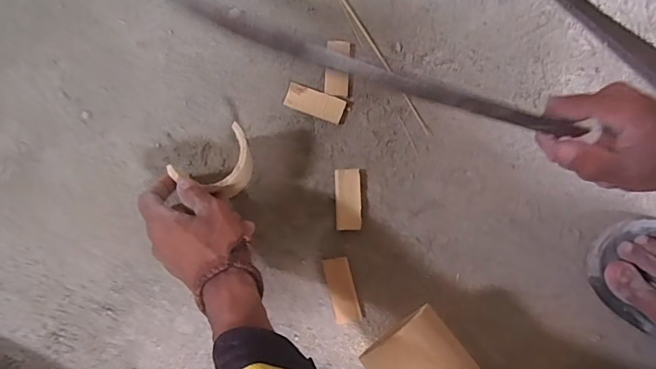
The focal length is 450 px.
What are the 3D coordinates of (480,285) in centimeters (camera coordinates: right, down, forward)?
(15.7, 10.4, 46.4)

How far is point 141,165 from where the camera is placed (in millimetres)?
481

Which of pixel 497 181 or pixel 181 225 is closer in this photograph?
pixel 181 225

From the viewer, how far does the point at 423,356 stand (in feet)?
1.134

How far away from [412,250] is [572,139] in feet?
0.631

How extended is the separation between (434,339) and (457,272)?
0.414 ft

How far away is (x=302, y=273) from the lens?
1.515 ft

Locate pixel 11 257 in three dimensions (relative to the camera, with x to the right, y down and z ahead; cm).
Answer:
(-32.1, 7.4, 45.9)

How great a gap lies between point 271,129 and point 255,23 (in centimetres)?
12.7

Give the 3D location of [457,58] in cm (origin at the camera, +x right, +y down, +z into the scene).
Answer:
(14.6, -14.1, 50.8)

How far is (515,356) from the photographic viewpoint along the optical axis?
1.477ft

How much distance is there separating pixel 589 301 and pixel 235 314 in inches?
14.32

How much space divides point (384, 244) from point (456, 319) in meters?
0.103

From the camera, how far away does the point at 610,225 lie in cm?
46.4

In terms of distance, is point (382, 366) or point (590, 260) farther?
point (590, 260)

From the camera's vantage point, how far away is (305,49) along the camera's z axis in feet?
1.666

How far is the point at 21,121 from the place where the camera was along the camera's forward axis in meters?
0.486

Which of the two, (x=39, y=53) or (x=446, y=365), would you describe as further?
(x=39, y=53)

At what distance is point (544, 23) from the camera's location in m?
0.522

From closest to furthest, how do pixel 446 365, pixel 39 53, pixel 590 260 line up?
pixel 446 365 < pixel 590 260 < pixel 39 53

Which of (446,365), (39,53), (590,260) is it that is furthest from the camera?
(39,53)

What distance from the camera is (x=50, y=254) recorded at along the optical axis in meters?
0.460

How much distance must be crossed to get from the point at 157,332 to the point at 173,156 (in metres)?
0.180
